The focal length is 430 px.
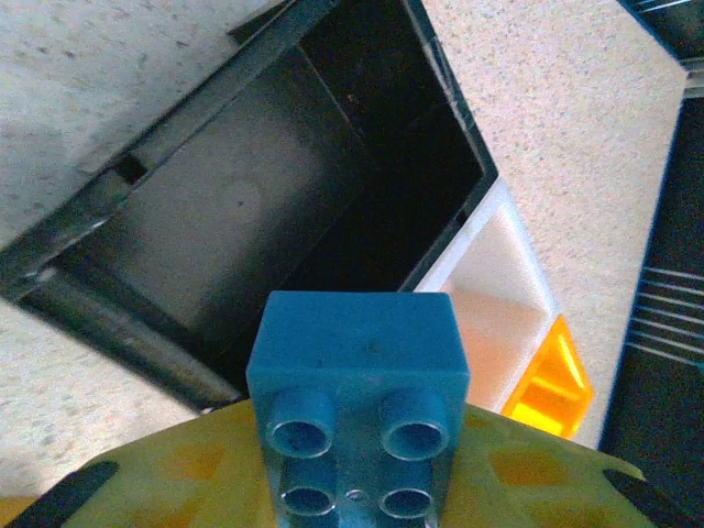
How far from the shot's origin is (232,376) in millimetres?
194

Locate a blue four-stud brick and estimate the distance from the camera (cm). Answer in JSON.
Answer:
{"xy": [358, 369], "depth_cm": 5.9}

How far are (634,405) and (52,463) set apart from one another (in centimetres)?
68.3

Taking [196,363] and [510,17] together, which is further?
[510,17]

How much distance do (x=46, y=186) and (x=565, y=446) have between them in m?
0.195

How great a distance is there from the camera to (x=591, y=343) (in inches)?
20.34

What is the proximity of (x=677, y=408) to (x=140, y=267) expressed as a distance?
0.671 m

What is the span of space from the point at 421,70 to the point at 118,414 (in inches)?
8.28

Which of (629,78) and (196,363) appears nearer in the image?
(196,363)

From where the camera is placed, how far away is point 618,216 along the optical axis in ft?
1.623

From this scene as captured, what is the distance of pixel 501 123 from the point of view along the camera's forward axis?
1.086 feet

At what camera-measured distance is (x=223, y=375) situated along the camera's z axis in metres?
0.187

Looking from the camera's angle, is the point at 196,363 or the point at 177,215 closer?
the point at 196,363

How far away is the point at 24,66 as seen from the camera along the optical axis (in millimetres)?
158

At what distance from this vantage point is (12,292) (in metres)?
0.139

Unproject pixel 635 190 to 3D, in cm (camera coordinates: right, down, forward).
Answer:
(33.9, -8.7, 50.8)

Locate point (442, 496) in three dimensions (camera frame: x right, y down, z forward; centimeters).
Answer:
(1.6, 4.1, 7.4)

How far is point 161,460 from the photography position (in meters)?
0.064
